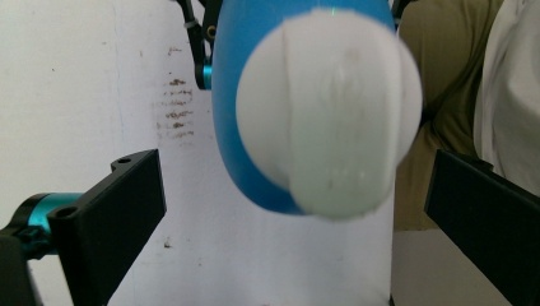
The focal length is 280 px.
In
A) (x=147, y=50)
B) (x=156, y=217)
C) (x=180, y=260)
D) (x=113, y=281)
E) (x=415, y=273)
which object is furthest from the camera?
(x=415, y=273)

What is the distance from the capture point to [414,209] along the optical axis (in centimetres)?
42.8

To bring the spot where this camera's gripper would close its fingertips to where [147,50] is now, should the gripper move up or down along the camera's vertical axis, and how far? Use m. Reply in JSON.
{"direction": "up", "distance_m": 0.115}

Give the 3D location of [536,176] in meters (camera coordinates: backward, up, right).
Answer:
(-0.340, -0.029, 0.330)

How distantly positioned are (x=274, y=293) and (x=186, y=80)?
0.26 m

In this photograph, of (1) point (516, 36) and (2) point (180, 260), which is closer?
(2) point (180, 260)

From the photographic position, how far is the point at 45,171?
11.65 inches

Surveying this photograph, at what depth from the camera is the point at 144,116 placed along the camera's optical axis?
29.4cm

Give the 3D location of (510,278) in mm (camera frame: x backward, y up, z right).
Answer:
(-68, -31, 60)

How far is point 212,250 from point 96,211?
26.6 centimetres

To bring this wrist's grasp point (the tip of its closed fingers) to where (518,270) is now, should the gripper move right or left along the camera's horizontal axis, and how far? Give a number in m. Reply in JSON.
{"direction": "right", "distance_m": 0.050}

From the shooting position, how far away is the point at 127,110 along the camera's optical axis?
0.961 feet

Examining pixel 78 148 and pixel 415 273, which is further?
pixel 415 273

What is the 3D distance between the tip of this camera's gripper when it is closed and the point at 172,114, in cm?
22.0

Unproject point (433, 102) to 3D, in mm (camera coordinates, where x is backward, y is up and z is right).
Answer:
(-459, 84, 273)

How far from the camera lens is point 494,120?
37.6cm

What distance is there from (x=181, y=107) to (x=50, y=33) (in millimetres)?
153

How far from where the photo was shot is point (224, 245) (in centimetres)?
31.0

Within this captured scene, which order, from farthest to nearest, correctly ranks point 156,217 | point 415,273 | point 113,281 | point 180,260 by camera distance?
point 415,273 → point 180,260 → point 156,217 → point 113,281

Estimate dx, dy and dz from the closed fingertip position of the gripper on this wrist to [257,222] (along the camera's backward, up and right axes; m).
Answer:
(-0.196, -0.070, -0.023)

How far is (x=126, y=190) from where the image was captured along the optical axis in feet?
0.25

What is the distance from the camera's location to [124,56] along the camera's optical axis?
0.29m

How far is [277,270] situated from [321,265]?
0.169 ft

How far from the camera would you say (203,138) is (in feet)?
0.98

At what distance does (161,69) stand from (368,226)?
0.29 m

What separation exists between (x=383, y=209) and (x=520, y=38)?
11.71 inches

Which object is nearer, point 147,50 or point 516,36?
point 147,50
